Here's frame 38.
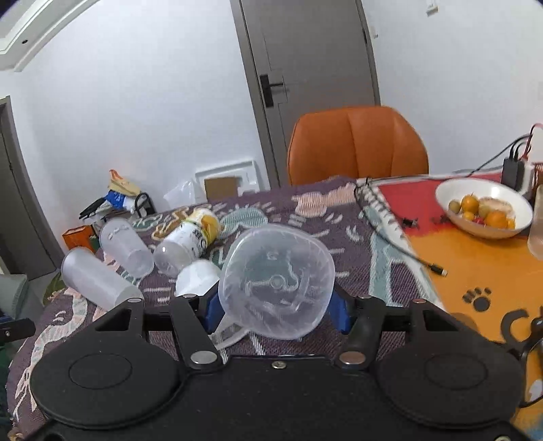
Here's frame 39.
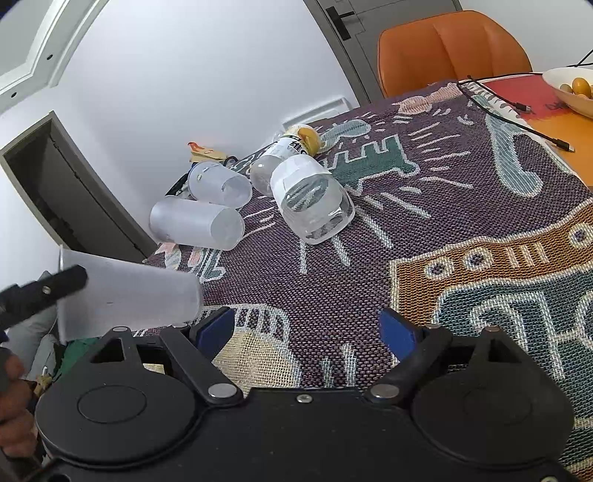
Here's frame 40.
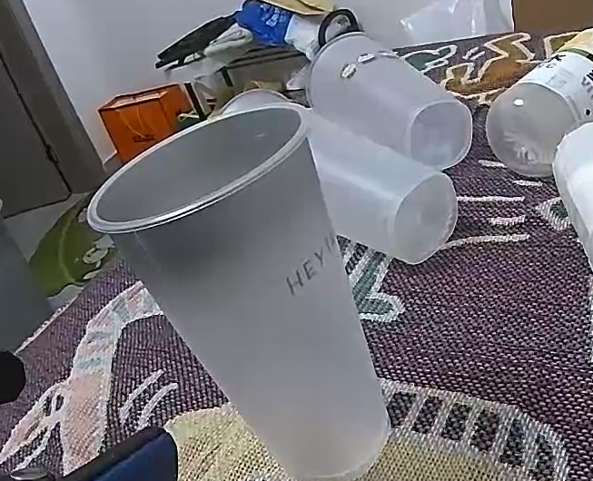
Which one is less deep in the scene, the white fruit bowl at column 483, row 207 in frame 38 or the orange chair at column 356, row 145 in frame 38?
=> Of the white fruit bowl at column 483, row 207 in frame 38 and the orange chair at column 356, row 145 in frame 38, the shallower in depth is the white fruit bowl.
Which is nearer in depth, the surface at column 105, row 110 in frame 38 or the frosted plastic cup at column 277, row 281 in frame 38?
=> Between the surface at column 105, row 110 in frame 38 and the frosted plastic cup at column 277, row 281 in frame 38, the one more in the foreground is the frosted plastic cup at column 277, row 281 in frame 38.
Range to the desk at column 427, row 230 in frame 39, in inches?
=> The camera's distance to the desk at column 427, row 230 in frame 39 comes out to 8.1 in.
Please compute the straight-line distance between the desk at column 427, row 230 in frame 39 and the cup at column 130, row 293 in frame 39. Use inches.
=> Taking depth into account, the desk at column 427, row 230 in frame 39 and the cup at column 130, row 293 in frame 39 are 9.5 in apart.
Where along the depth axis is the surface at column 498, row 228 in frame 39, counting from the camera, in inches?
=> The distance from the camera to the surface at column 498, row 228 in frame 39 is 6.6 in.
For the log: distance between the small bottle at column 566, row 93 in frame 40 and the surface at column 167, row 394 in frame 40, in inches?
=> A string stretched from the small bottle at column 566, row 93 in frame 40 to the surface at column 167, row 394 in frame 40 would measure 11.7 in.
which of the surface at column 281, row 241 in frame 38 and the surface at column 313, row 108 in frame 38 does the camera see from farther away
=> Comparing the surface at column 281, row 241 in frame 38 with the surface at column 313, row 108 in frame 38, the object at greater depth is the surface at column 313, row 108 in frame 38.
